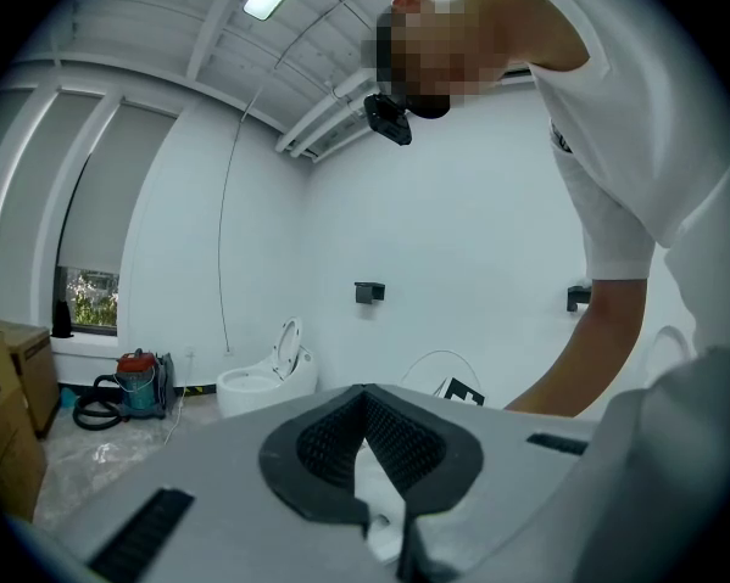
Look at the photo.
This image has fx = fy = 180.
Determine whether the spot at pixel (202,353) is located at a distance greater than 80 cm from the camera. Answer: yes
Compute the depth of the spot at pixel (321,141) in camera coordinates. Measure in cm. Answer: roughly 188.9 cm
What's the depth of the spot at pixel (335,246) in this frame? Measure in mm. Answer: roughly 1529 mm
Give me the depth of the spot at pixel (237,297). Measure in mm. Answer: roughly 1489 mm
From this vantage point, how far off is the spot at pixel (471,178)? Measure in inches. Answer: roughly 35.1 in
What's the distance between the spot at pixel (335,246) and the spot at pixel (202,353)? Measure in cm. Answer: roughly 152.1 cm
